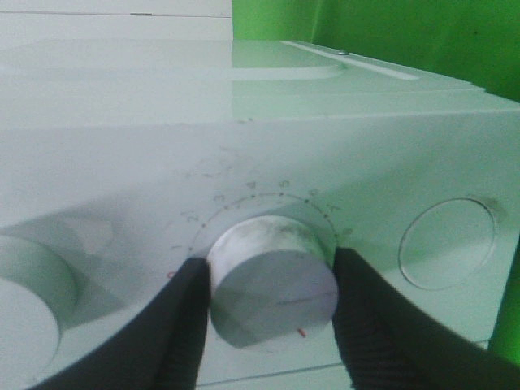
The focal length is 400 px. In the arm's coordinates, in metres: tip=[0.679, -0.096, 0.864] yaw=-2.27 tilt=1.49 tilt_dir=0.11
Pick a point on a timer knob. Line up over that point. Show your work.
Timer knob: at (271, 279)
Going straight down, the gripper lands at: (261, 285)
Error right in the image ≈ 0.015 m
Error up in the image ≈ -0.001 m
Image right, in the arm's axes = (cos(yaw), sin(yaw)) = (cos(-2.27), sin(-2.27)) = (-0.644, -0.765)
Image up, in the arm's axes = (-sin(yaw), cos(yaw)) = (0.765, -0.644)
Move = error right × image right + error up × image up = 0.015 × (-0.644, -0.765) + (-0.001) × (0.765, -0.644) = (-0.010, -0.011) m
Target = tip + move = (0.679, -0.096) + (-0.010, -0.011) = (0.669, -0.107) m
Length of the move = √((-0.010)² + (-0.011)²) = 0.015 m
Already lined up (within 0.02 m)? 0.015 < 0.02, so yes
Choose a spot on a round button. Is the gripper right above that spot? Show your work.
Round button: at (447, 244)
Going straight down, the gripper lands at: (261, 285)
Error right in the image ≈ 0.001 m
Error up in the image ≈ 0.014 m
Image right, in the arm's axes = (cos(yaw), sin(yaw)) = (cos(-2.27), sin(-2.27)) = (-0.644, -0.765)
Image up, in the arm's axes = (-sin(yaw), cos(yaw)) = (0.765, -0.644)
Move = error right × image right + error up × image up = 0.001 × (-0.644, -0.765) + 0.014 × (0.765, -0.644) = (0.010, -0.010) m
Target = tip + move = (0.679, -0.096) + (0.010, -0.010) = (0.689, -0.106) m
Length of the move = √(0.010² + (-0.010)²) = 0.014 m
Lined up (within 0.02 m)? 0.014 < 0.02, so yes
